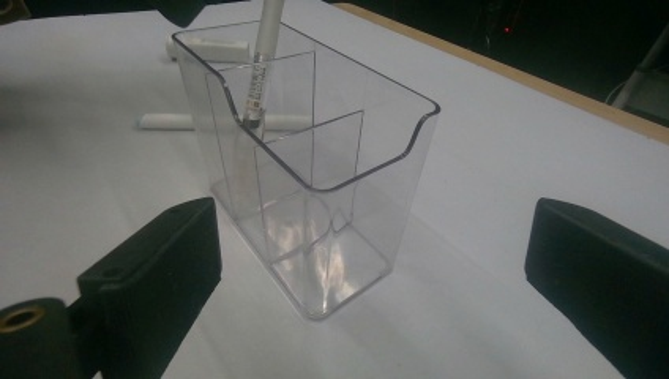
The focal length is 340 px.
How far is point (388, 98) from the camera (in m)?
0.151
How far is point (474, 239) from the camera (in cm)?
21.9
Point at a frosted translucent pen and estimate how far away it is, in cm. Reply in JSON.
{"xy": [254, 106], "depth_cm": 18.5}
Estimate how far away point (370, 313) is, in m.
0.175
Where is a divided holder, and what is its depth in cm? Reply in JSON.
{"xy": [303, 161], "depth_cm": 15.8}
